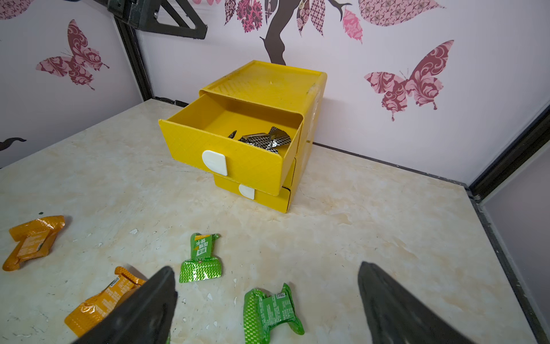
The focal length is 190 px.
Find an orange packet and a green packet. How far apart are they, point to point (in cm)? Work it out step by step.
Orange packet: pixel (92, 311), depth ≈ 27.6 cm
Green packet: pixel (268, 311), depth ≈ 28.3 cm
Offset in the image plane ≈ 25.1 cm
Depth offset = 28.3 - 27.6 = 0.7 cm
Distance = √(offset in the image plane² + depth offset²) = √(25.1² + 0.7²) = 25.1 cm
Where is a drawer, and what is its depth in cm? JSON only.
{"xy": [243, 168], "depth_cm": 25.7}
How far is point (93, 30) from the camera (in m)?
0.624
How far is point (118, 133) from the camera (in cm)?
61.3
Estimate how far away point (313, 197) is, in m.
0.465
